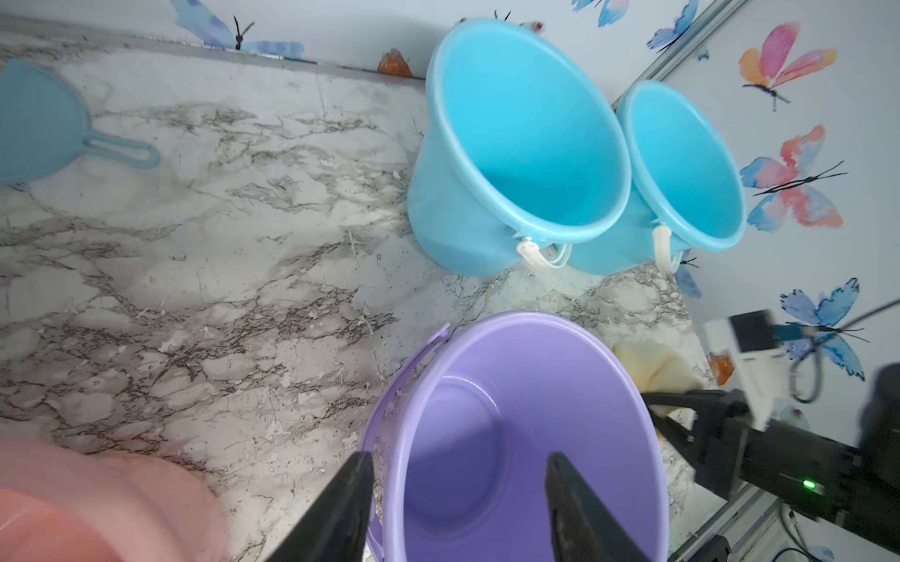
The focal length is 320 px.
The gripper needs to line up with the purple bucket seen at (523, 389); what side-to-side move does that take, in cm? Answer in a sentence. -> Centering the tool tip on the purple bucket seen at (523, 389) calls for a sideways translation of 7.0 centimeters to the right.
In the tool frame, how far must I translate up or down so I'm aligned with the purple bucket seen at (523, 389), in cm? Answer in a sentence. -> The up/down move of the end effector in its own frame that lines it up with the purple bucket seen at (523, 389) is 14.2 centimeters down.
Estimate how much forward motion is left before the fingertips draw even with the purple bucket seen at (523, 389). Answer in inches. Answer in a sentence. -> The forward offset of the purple bucket seen at (523, 389) from the gripper's fingertips along the approach axis is 7.0 inches.
